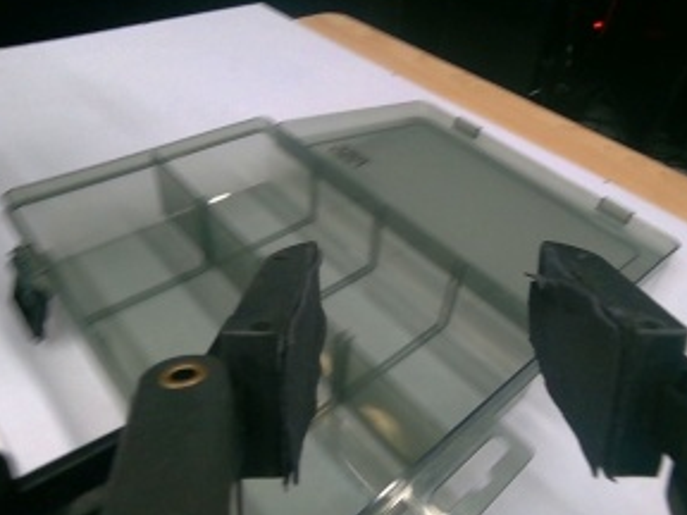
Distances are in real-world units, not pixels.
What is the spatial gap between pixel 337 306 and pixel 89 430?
0.358 feet

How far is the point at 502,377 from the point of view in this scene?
0.217m

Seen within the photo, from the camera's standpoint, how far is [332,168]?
0.257m

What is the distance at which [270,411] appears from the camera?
0.229ft

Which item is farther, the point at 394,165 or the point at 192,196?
the point at 394,165

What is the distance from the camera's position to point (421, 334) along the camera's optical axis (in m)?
0.233

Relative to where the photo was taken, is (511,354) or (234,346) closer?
(234,346)

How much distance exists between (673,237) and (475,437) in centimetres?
21.9

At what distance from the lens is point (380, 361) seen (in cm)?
22.2

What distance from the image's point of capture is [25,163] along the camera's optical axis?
315 mm

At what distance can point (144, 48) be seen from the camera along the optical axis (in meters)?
0.441

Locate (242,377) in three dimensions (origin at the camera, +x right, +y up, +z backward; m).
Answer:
(-0.013, -0.016, -0.070)

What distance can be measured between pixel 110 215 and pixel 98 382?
0.088 metres

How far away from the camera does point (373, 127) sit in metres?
0.369

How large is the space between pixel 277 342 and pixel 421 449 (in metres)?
0.142

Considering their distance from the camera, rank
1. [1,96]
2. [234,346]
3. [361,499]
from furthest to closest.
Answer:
1. [1,96]
2. [361,499]
3. [234,346]

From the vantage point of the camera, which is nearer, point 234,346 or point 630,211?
point 234,346

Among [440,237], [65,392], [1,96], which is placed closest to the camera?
[65,392]

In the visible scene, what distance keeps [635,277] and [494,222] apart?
8.1cm

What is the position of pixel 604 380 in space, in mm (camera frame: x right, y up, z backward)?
(36, -17, -70)

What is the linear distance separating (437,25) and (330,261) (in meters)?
1.373

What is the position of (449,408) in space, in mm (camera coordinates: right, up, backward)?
(43, -61, -205)

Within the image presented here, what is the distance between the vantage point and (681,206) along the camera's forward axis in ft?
1.167
